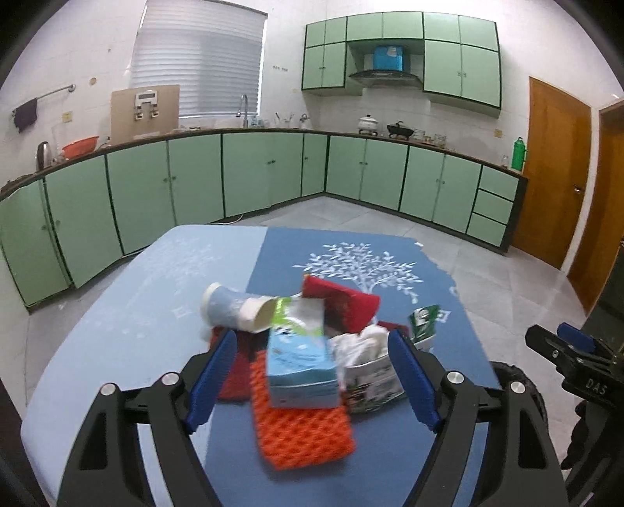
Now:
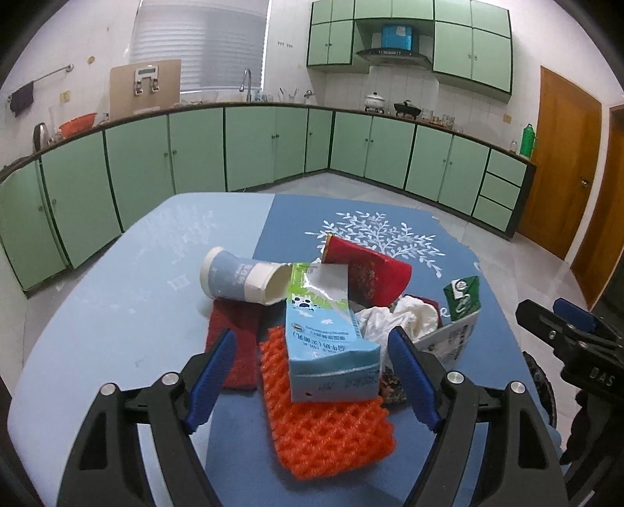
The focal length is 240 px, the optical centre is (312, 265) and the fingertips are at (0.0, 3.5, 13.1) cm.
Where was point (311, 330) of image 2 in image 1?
[289, 354]
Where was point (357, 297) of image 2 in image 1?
[335, 323]
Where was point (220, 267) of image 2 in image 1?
[217, 301]
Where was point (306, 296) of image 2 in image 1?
[287, 326]
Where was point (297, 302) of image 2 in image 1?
[279, 330]
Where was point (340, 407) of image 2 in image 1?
[309, 413]
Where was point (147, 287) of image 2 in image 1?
[153, 314]
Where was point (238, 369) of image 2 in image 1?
[231, 384]
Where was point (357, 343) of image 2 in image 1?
[322, 364]
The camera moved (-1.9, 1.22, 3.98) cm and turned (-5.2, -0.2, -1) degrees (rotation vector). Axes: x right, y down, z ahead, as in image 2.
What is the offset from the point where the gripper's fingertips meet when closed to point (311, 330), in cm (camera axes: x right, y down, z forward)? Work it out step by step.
Same point in image 1: (289, 354)
Lens distortion: too large to triangulate
Depth by eye ≈ 13.7 cm
Right of the camera = (x - centre x) × depth / focal length = (311 - 312) × 13.7 / 240 = -0.1 cm
Down from the camera = (y - centre y) × depth / focal length = (330 - 265) × 13.7 / 240 = 3.7 cm
From the fingertips = (right, down, depth) - fingertips = (-0.1, 3.7, 13.7) - (0.0, 3.5, 13.1) = (-0.1, 0.2, 0.6) cm
Would closing now pinch that exact spot? maybe
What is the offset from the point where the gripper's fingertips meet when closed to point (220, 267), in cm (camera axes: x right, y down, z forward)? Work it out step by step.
Same point in image 1: (217, 301)
Lens distortion: too large to triangulate
Depth by eye ≈ 19.3 cm
Right of the camera ≈ -7.8 cm
Down from the camera ≈ 0.2 cm
From the fingertips = (right, down, depth) - fingertips = (-7.8, 0.2, 19.3) - (0.0, 3.5, 13.1) = (-7.8, -3.3, 6.2) cm
Would closing now pinch that exact spot? no
